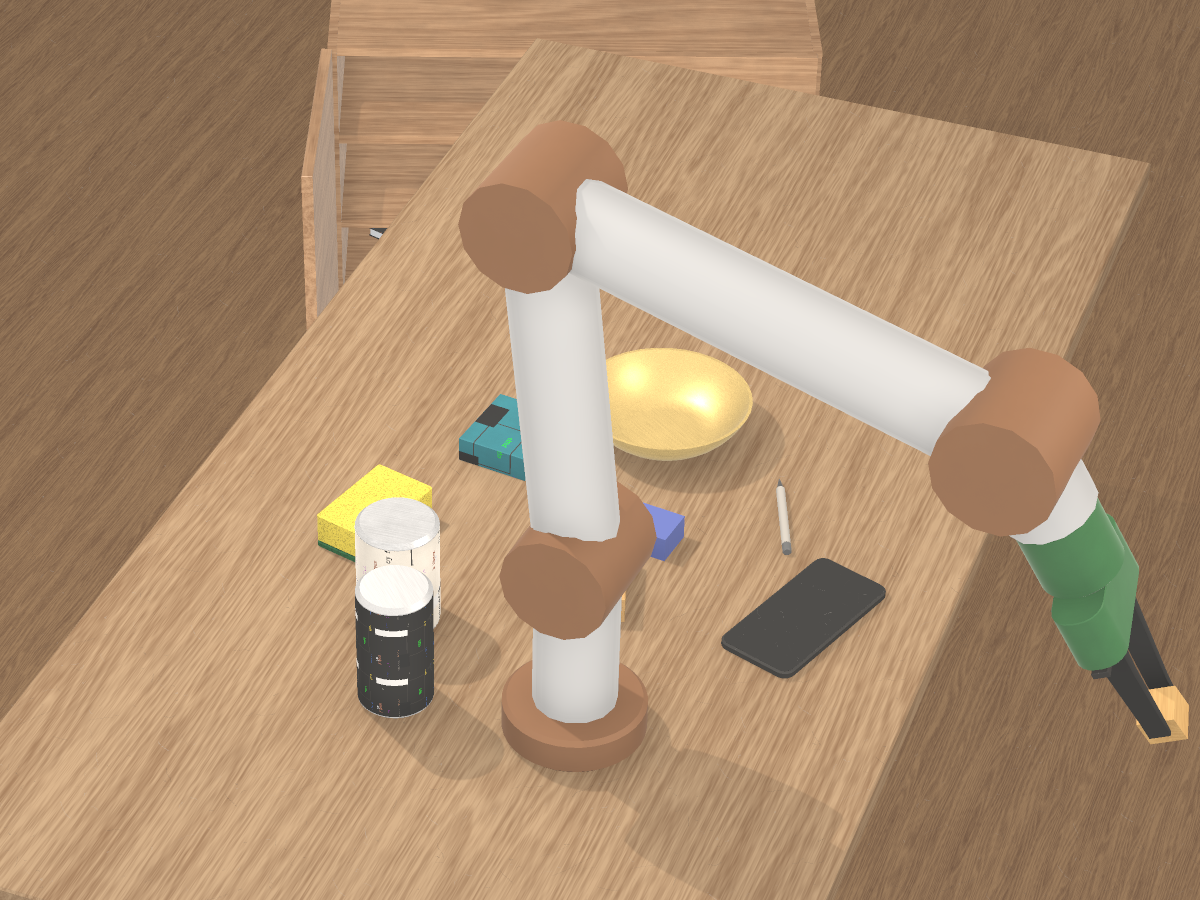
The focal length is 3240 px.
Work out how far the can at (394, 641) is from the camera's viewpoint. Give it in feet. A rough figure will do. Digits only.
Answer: 9
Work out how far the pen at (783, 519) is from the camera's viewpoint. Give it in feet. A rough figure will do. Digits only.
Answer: 10
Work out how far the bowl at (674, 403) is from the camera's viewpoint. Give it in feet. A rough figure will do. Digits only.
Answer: 10
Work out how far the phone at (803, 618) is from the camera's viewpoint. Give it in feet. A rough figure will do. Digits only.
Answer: 9
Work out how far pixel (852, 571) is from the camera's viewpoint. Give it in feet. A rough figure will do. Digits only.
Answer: 10
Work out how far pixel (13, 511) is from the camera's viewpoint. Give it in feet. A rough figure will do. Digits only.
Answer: 15
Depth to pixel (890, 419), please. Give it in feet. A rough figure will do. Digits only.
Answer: 8
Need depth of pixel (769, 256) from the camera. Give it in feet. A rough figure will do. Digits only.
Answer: 11
